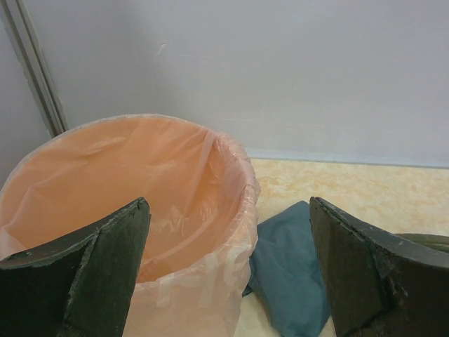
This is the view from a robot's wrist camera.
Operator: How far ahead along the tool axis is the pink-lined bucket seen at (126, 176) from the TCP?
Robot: 16 centimeters.
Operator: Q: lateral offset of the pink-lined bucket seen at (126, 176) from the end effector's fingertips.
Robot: 14 centimeters to the left.
